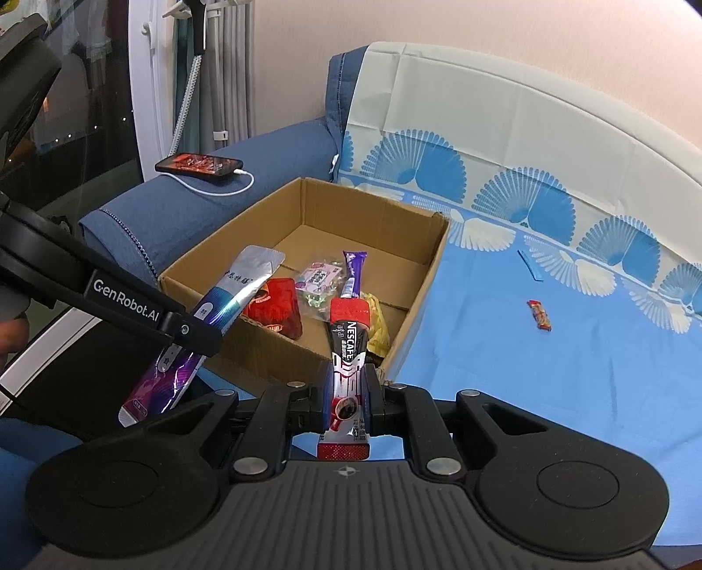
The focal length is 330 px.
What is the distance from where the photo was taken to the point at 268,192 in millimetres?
565

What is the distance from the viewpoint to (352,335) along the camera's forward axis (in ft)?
0.535

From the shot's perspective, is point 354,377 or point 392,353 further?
point 392,353

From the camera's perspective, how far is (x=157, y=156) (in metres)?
1.019

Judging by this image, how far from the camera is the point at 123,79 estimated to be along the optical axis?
0.775 metres

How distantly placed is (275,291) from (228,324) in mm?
255

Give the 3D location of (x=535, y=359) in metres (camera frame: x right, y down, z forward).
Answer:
(0.292, 0.103, 0.449)

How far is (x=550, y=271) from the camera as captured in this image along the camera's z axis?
63.0 cm

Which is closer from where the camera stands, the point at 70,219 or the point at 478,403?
the point at 478,403

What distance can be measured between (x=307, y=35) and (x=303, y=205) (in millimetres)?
725

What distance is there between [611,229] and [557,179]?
19.5 cm

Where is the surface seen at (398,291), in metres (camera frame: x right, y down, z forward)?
(0.077, -0.004, 0.510)

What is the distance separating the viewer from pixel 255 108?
1070 millimetres

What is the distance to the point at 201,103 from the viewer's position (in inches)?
31.81

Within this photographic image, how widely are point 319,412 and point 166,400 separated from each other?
5.11 inches

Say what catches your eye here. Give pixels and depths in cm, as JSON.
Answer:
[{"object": "blue sheet", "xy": [571, 373], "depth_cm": 42.6}, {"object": "Nescafe stick", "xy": [349, 347], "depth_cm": 15.4}, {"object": "small red candy", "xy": [540, 315], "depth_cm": 51.9}]

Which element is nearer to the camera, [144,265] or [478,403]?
[478,403]

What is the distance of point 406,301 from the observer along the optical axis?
49.0 cm
